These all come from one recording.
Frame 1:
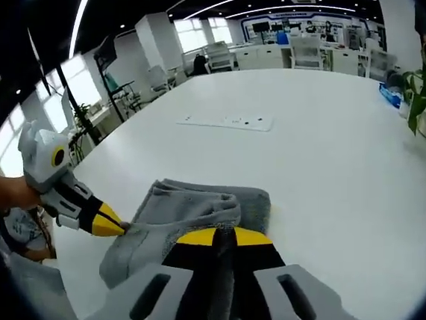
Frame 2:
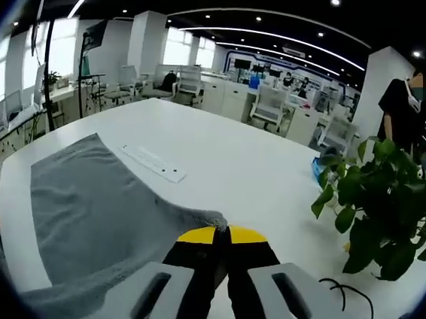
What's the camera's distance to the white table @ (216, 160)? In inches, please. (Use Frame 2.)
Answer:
20.9 in.
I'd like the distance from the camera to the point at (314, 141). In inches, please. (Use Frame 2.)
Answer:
90.3 in.
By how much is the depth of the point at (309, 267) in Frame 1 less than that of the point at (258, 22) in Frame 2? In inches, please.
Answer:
121.3 in.
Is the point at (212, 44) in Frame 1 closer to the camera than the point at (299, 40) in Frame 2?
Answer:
Yes.
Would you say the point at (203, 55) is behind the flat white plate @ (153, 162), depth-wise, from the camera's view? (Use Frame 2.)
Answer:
Yes.
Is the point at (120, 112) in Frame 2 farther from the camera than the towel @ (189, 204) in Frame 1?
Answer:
Yes.
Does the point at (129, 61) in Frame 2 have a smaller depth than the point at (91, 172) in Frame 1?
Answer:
No.
